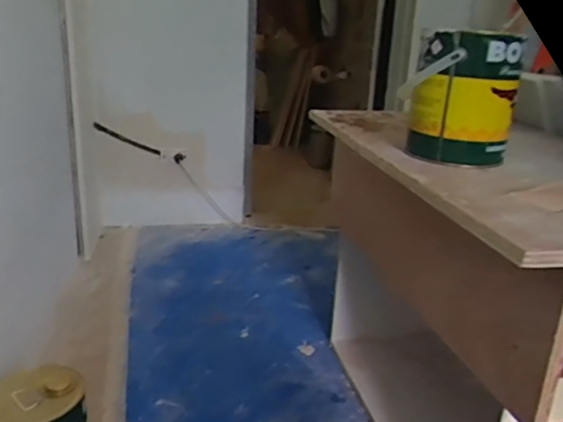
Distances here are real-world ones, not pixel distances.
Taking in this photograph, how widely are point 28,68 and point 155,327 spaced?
3.053 ft

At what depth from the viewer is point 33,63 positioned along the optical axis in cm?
179.1

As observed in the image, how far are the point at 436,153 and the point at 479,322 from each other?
288 millimetres

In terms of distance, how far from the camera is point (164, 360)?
1439 millimetres

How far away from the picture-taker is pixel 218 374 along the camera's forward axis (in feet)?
4.69

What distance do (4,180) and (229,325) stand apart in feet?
2.48

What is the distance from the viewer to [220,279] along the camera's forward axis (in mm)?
1963

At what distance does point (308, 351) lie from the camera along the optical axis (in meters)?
1.53

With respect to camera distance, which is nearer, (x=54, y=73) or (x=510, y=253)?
(x=510, y=253)

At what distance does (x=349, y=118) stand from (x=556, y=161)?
1.547 ft

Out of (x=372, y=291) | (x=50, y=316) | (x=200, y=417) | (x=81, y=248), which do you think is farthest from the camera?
(x=81, y=248)

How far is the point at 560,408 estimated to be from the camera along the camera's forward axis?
0.78 m

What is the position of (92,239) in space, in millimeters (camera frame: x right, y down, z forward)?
(-728, 111, 2149)

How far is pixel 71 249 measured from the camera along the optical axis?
1.92 meters

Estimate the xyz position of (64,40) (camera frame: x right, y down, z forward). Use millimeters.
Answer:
(-720, -566, 1848)

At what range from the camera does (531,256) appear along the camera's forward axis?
0.55 metres

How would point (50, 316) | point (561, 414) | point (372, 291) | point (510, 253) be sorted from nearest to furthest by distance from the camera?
point (510, 253)
point (561, 414)
point (372, 291)
point (50, 316)

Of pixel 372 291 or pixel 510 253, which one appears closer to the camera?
pixel 510 253

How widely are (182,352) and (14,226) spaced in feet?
2.00

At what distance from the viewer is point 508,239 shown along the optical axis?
0.59 m

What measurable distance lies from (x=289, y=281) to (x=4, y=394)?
3.745 ft

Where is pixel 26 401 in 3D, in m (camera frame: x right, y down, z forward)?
(-0.443, 0.331, 0.969)

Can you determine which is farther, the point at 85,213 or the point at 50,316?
the point at 85,213
